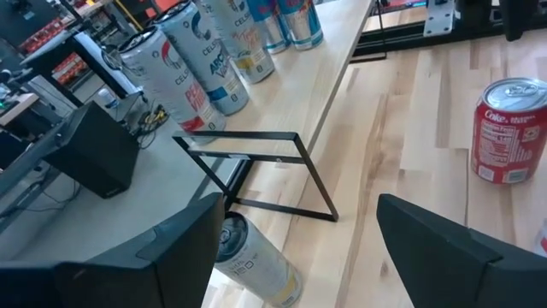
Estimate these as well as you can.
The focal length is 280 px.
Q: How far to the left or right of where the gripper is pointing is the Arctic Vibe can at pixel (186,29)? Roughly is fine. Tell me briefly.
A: Best guess: 0.12 m to the left.
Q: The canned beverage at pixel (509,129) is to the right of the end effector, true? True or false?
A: True.
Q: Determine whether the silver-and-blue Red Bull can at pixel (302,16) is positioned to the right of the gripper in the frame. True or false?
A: True.
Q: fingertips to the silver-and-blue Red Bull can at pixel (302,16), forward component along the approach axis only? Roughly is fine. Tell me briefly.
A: 0.38 m ahead.
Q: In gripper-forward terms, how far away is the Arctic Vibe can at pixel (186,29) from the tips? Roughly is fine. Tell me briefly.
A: Roughly 0.27 m ahead of the tips.
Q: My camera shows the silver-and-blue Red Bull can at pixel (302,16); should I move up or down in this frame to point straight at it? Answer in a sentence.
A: That's a move up.
